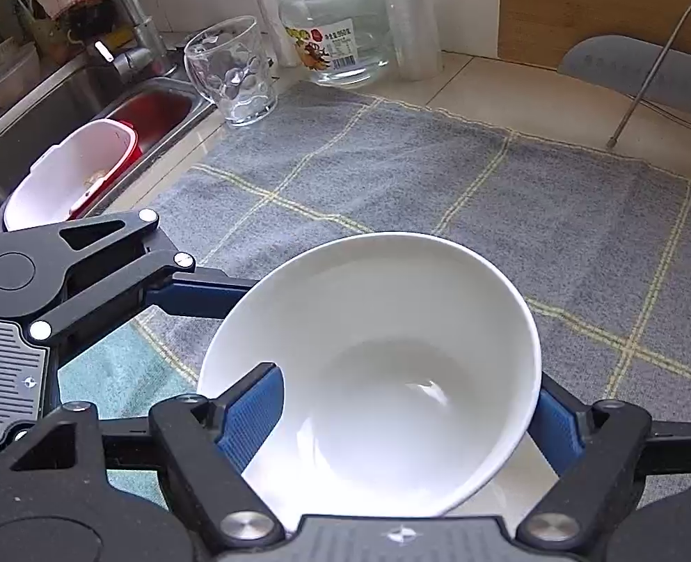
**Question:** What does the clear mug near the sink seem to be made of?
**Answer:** It seems to be made of clear glass.

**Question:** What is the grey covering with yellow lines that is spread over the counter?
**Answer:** A grey cloth or towel

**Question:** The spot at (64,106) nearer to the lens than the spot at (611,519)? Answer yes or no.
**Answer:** no

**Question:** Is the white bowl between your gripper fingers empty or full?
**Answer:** Empty

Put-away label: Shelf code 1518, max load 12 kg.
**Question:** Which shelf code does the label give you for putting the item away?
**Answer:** Shelf code 1518

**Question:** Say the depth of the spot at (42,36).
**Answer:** Somewhere near 96.4 cm.

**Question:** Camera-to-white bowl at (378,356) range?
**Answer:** It's about 17.4 cm away.

